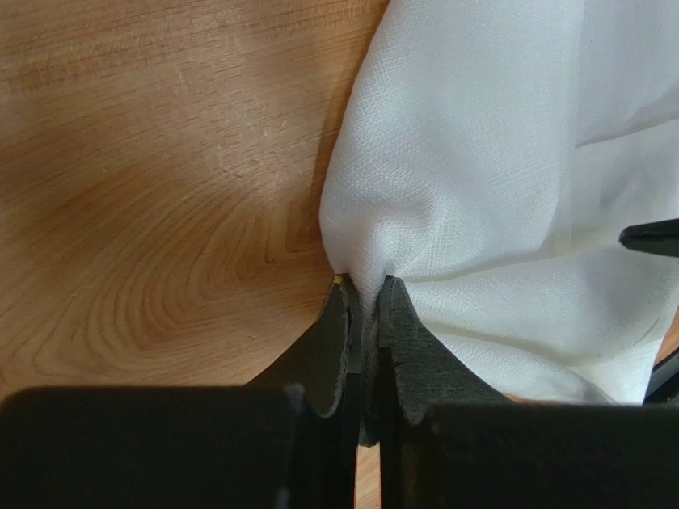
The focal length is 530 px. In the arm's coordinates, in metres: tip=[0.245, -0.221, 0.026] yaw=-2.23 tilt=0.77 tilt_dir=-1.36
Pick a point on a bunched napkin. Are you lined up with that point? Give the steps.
Bunched napkin: at (531, 110)
Going straight down, the gripper lands at: (341, 268)
Gap right in the image ≈ 0.072 m
Gap up in the image ≈ 0.046 m
Image right, in the arm's axes = (cos(yaw), sin(yaw)) = (cos(-2.23), sin(-2.23)) = (-0.612, -0.790)
Image up, in the arm's axes = (-sin(yaw), cos(yaw)) = (0.790, -0.612)
Move = gap right * image right + gap up * image up = 0.072 * (-0.612, -0.790) + 0.046 * (0.790, -0.612) = (-0.008, -0.085) m
Goal = tip + move = (0.245, -0.221) + (-0.008, -0.085) = (0.237, -0.306) m
Distance to move = sqrt((-0.008)^2 + (-0.085)^2) = 0.085 m
Lined up (within 0.02 m)? 0.085 >= 0.02, so no
